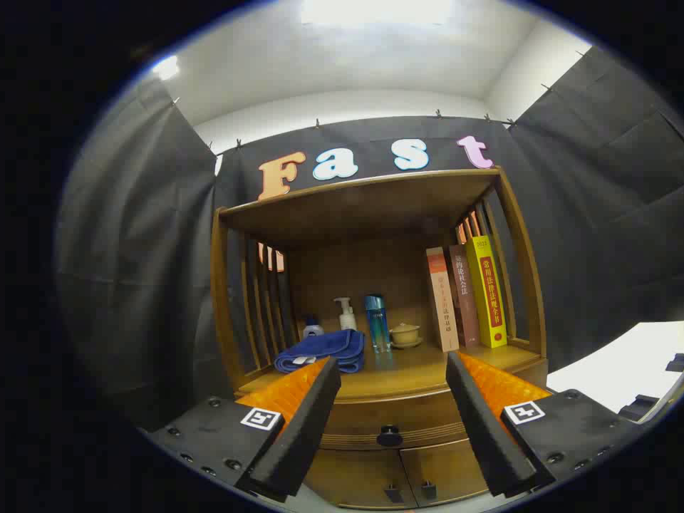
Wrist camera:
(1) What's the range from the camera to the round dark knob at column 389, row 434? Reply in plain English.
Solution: Looks like 250 millimeters.
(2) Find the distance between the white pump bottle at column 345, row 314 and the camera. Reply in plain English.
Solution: Maybe 655 millimeters.
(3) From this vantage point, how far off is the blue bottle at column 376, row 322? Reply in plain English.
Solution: It's about 614 millimeters away.
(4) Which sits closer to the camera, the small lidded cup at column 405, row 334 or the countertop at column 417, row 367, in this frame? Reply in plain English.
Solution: Looks like the countertop.
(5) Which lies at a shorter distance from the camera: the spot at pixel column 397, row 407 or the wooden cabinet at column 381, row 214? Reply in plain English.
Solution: The spot at pixel column 397, row 407 is closest.
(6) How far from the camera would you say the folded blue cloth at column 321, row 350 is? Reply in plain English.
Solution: About 464 millimeters from the camera.
